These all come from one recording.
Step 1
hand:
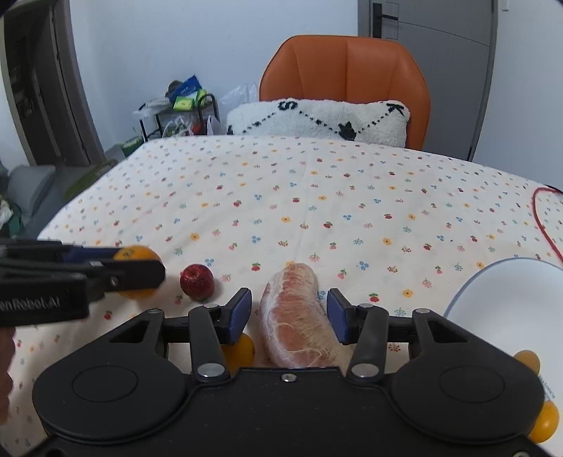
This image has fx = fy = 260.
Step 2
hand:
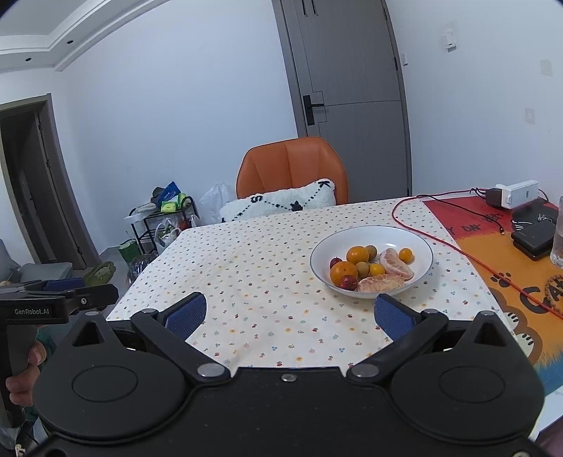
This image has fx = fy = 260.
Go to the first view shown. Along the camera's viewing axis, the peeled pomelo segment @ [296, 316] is 145 mm out.
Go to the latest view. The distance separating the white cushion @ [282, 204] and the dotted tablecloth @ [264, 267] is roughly 575 mm.
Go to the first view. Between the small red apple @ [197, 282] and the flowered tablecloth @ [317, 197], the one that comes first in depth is the small red apple.
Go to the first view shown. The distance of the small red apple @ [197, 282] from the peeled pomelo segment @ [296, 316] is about 71 mm.
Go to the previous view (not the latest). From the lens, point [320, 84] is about 680 mm away.
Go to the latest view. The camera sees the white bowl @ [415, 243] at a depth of 441 mm.
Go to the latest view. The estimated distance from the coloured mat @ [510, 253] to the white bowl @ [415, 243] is 220 mm.
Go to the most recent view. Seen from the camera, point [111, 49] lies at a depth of 1614 mm.
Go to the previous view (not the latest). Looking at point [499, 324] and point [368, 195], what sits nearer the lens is point [499, 324].
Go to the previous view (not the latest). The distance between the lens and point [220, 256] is 205 mm.
